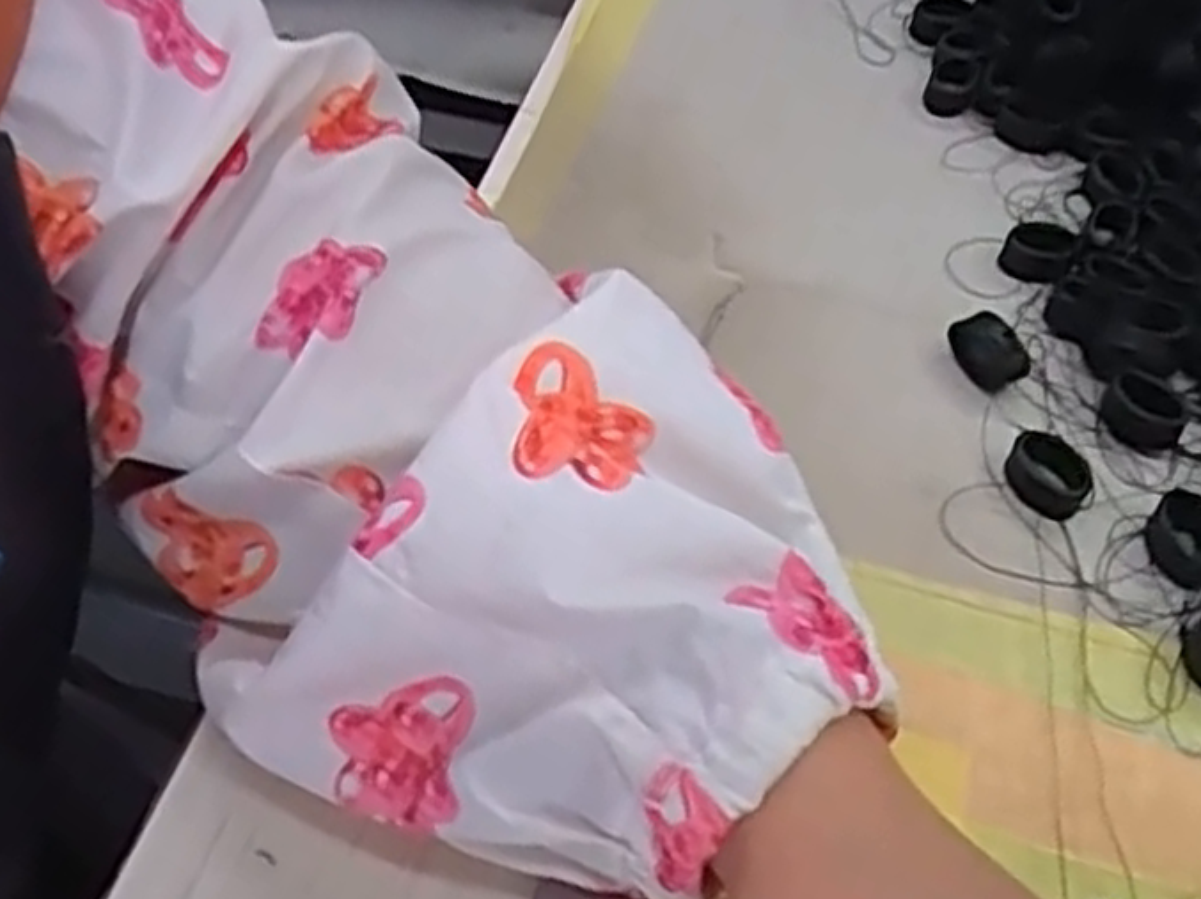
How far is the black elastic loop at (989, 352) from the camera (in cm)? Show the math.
Endpoints: (967, 317), (1008, 385)
Actual span ≈ 2.0 cm
Span in the image = √((1008 - 967)² + (385 - 317)²) = 79 px
Focal length ≈ 1260 px
Distance = focal length · actual span / span in the image = 1260 · 2.0 / 79 = 31.9 cm
